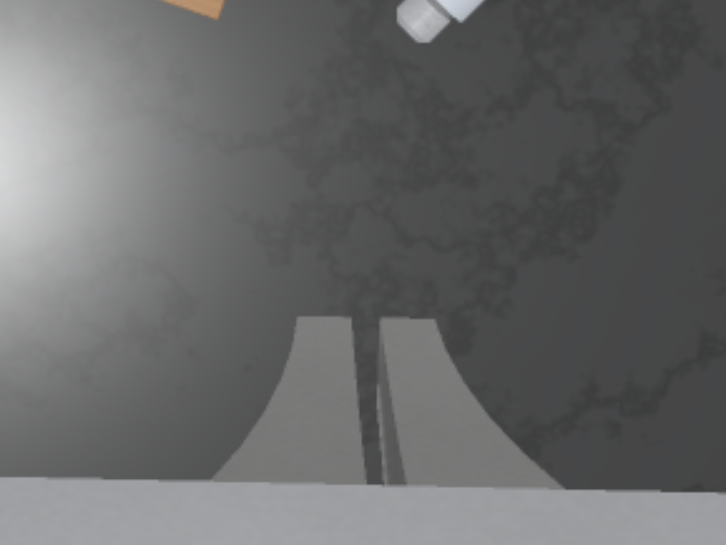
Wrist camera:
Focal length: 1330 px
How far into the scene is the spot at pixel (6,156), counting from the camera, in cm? 44.9
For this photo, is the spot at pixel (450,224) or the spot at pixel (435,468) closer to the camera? spot at pixel (435,468)
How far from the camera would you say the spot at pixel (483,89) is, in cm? 44.5
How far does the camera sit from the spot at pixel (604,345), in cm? 48.4
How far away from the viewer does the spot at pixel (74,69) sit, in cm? 43.8
